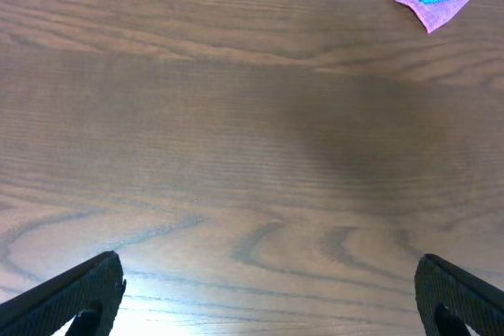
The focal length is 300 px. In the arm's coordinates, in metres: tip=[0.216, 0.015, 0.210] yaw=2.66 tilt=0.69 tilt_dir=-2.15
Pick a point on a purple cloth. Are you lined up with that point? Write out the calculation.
Purple cloth: pixel (434, 14)
Where the gripper would land if lowered straight down: (248, 255)
Offset right in the image ~ 0.230 m
Offset up in the image ~ 0.298 m
Image right, in the arm's axes = (cos(yaw), sin(yaw)) = (cos(2.66), sin(2.66)) = (-0.886, 0.463)
Image up, in the arm's axes = (-sin(yaw), cos(yaw)) = (-0.463, -0.886)
Move = offset right * image right + offset up * image up = 0.230 * (-0.886, 0.463) + 0.298 * (-0.463, -0.886) = (-0.342, -0.158) m
Target = tip + move = (0.216, 0.015) + (-0.342, -0.158) = (-0.126, -0.143) m
Distance to move = sqrt((-0.342)**2 + (-0.158)**2) = 0.377 m
Lined up (within 0.02 m)? 0.377 >= 0.02, so no
